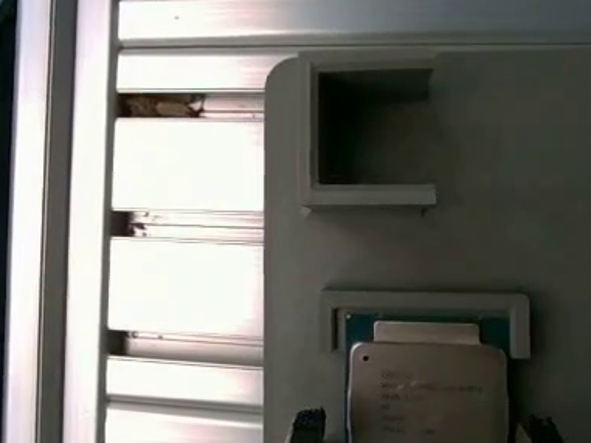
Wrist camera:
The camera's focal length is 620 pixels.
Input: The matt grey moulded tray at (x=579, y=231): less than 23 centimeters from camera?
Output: yes
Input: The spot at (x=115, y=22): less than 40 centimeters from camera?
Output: yes
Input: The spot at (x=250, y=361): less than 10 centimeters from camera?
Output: no
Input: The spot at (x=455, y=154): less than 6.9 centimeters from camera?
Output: no
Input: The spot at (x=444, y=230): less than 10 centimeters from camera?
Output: no
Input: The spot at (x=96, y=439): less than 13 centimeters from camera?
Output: no
